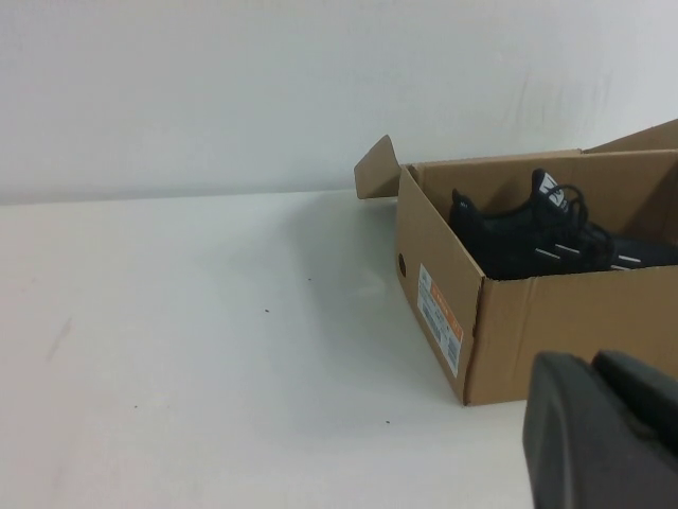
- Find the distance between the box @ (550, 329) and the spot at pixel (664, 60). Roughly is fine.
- 565 millimetres.
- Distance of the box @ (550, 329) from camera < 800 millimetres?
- Yes.
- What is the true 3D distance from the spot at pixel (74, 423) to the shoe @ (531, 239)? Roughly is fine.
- 435 millimetres.
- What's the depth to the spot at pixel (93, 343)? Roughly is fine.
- 598 millimetres.
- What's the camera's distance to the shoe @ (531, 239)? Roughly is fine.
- 619 millimetres.
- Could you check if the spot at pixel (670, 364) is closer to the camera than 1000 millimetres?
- Yes.
